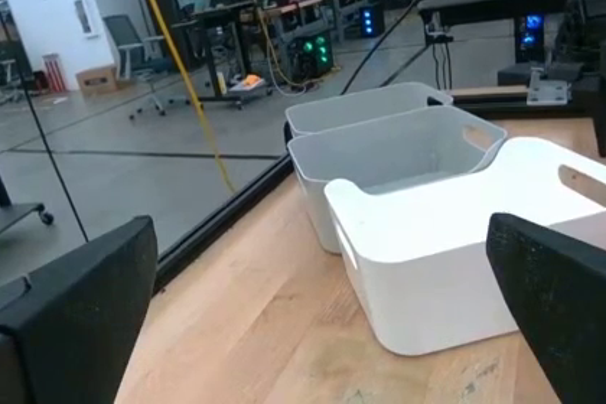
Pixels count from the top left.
<question>What is the lateral distance, with direction, from the gripper tips to the white plastic tray at (411, 231)? Roughly is fine.</question>
<answer>Right 10 centimetres.</answer>
<question>How far does the hand have to reach forward to get level with the white plastic tray at (411, 231)? Roughly is fine.</question>
<answer>25 centimetres.</answer>
<question>Say whether I should move up or down, in my camera's view, to point at the white plastic tray at (411, 231).</question>
<answer>Down.</answer>
